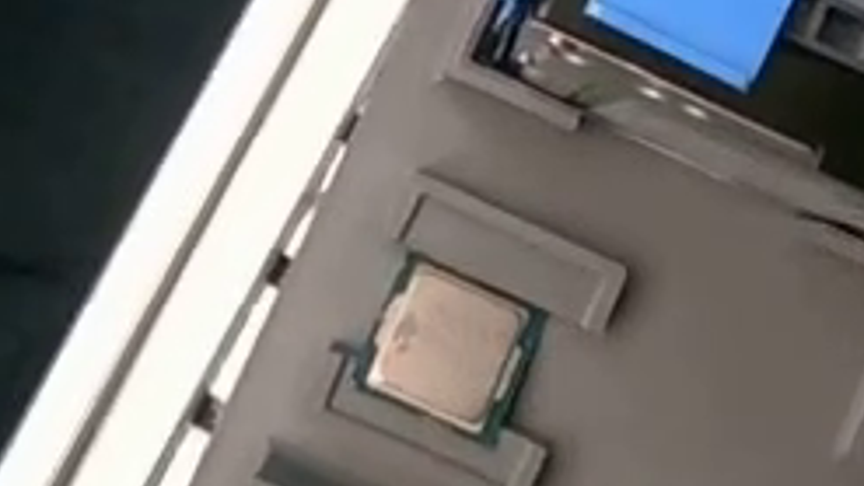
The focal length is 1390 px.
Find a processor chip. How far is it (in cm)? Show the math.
Pixel: (452, 340)
Opposite edges: (379, 318), (520, 380)
Span in the image = √((520 − 379)² + (380 − 318)²) = 154 px
True span ≈ 3.7 cm
Depth = focal length × true span / span in the image = 1390 × 3.7 / 154 = 33.4 cm
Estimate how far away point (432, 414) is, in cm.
32.9
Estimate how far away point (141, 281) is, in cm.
34.6
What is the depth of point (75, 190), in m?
1.146
